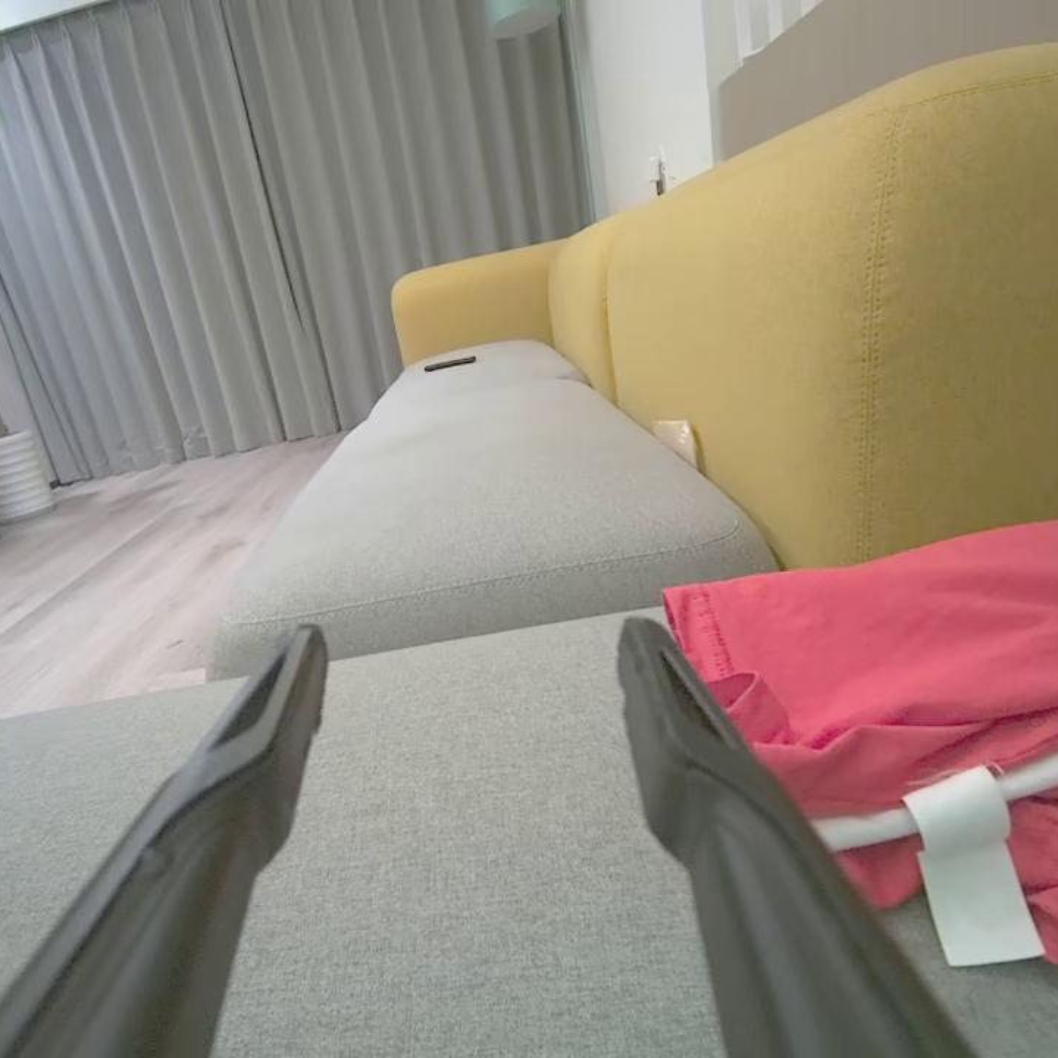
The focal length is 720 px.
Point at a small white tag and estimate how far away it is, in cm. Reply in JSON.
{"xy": [961, 813], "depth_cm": 20.8}
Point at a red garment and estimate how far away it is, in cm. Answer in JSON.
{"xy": [973, 651], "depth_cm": 24.3}
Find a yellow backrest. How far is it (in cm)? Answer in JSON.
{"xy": [922, 303], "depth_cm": 50.9}
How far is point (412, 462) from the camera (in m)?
1.007
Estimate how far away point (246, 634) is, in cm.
68.7
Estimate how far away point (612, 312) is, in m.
1.529
